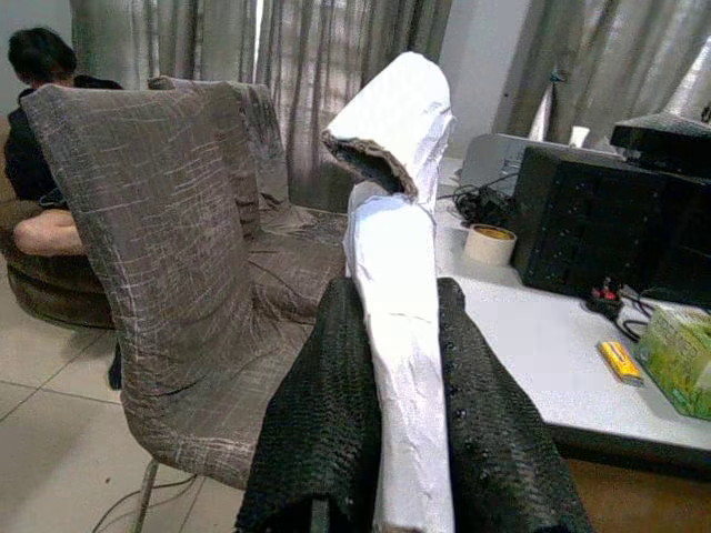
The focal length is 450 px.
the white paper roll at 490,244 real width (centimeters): 7.9
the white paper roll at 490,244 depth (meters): 0.754
